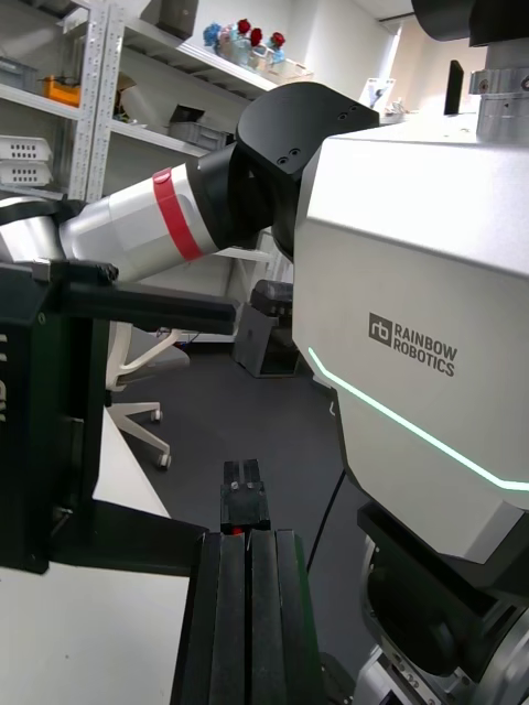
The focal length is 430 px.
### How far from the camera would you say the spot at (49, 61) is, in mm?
2470

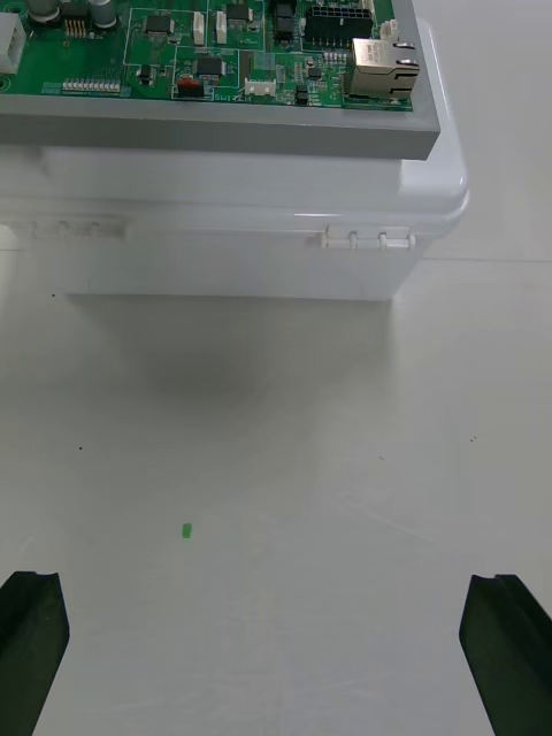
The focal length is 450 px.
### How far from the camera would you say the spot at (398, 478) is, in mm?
285

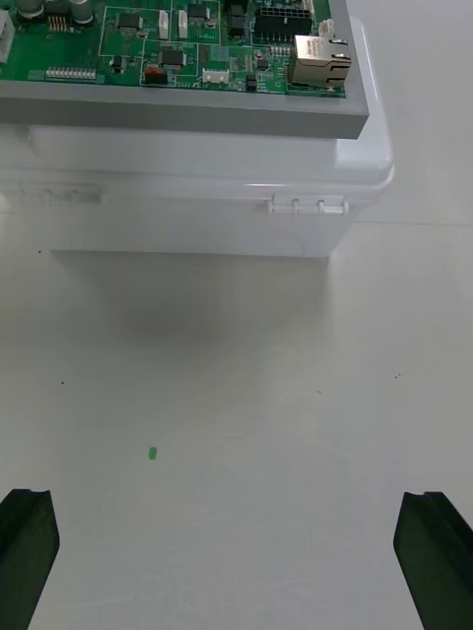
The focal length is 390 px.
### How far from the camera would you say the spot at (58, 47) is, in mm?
179

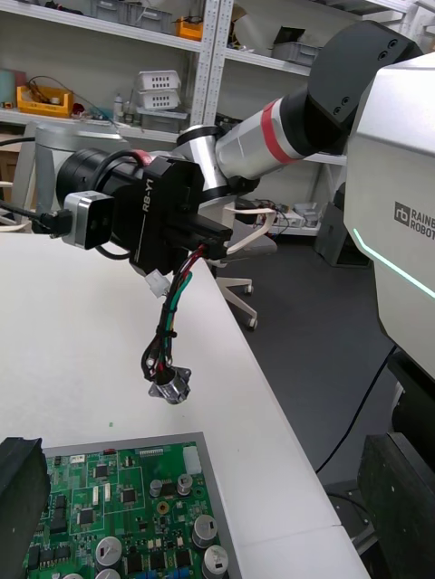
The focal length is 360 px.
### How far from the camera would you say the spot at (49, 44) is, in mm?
2479

